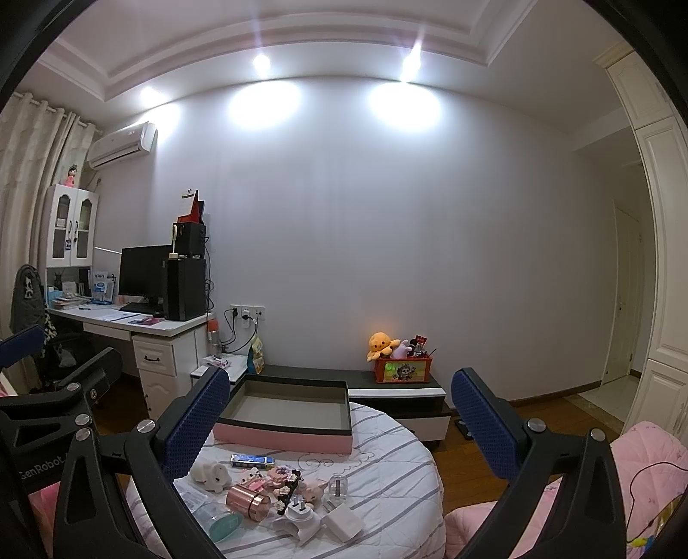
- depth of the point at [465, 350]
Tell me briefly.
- Roughly 1.65 m from the viewpoint.
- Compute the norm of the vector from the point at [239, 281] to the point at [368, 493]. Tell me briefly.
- That's roughly 1.50 m.
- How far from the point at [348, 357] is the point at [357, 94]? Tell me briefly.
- 1.84 m
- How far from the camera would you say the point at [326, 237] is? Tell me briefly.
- 1.58 m, roughly.
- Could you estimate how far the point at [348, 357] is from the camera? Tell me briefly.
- Its depth is about 1.65 m.
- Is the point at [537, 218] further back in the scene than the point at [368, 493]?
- yes
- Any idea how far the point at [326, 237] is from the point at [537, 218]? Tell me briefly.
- roughly 1.63 m
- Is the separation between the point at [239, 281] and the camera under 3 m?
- yes
